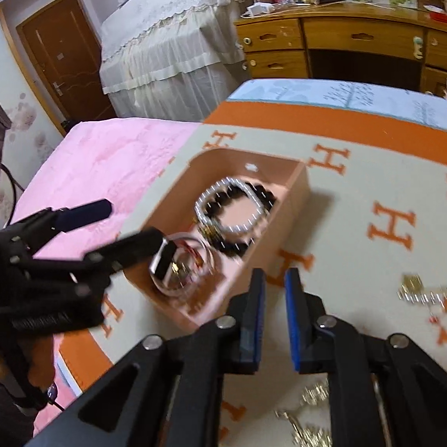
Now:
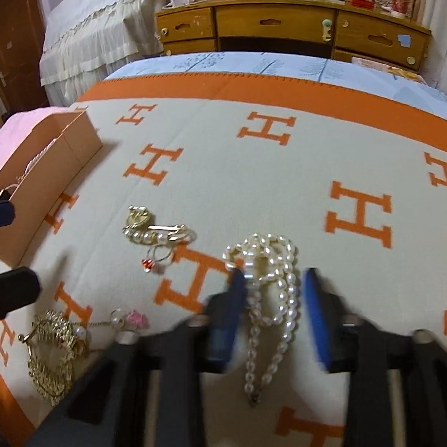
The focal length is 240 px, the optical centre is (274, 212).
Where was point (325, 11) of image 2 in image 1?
[413, 28]
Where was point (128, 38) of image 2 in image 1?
[208, 47]
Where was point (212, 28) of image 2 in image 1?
[300, 40]
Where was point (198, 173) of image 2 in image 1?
[438, 239]
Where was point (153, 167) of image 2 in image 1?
[396, 230]
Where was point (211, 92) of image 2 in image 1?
[398, 143]
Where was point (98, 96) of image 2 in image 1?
[242, 122]
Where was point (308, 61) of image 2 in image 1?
out of view
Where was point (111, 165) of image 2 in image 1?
[343, 223]
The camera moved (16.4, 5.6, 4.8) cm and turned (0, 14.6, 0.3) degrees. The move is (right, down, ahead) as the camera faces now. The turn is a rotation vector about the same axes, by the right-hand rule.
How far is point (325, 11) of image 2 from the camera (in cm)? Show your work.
Match in image 1: (413, 28)
Lens distortion: too large to triangulate
Estimated depth: about 61.2 cm
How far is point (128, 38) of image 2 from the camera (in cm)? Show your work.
Match in image 1: (208, 47)
Lens distortion: too large to triangulate
Estimated depth: about 78.2 cm
